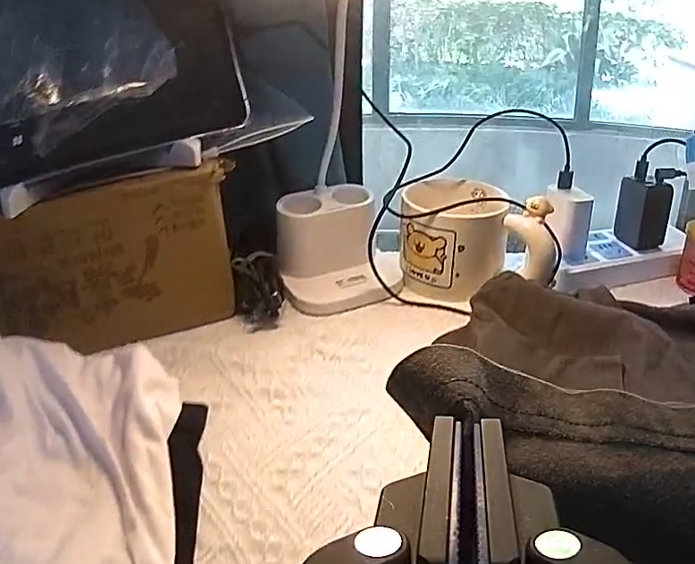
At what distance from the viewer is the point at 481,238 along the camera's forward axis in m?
0.45

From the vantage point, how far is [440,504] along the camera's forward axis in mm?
88

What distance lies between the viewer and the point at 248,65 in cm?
42.7

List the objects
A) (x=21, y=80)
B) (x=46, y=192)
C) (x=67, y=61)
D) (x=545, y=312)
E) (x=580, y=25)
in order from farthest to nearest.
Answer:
(x=580, y=25)
(x=545, y=312)
(x=46, y=192)
(x=67, y=61)
(x=21, y=80)

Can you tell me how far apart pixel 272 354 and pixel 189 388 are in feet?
0.22

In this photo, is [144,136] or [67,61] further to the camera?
[144,136]

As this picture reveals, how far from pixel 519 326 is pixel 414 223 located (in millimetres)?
124

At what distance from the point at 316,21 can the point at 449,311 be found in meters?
0.28

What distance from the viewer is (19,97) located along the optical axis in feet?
0.82

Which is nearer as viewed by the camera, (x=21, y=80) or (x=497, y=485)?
(x=497, y=485)

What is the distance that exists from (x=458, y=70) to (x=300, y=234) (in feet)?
0.81

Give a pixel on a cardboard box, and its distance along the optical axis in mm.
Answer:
[79,259], 372 mm

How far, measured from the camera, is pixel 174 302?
425 mm

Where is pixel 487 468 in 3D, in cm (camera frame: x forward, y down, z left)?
(9.7, 3.5, -2.5)

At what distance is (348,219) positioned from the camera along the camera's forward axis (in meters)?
0.48

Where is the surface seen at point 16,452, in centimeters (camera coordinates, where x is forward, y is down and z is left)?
(27.8, 9.7, 20.5)

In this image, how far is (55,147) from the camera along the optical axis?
0.34 m

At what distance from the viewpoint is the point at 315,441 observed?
0.33 metres
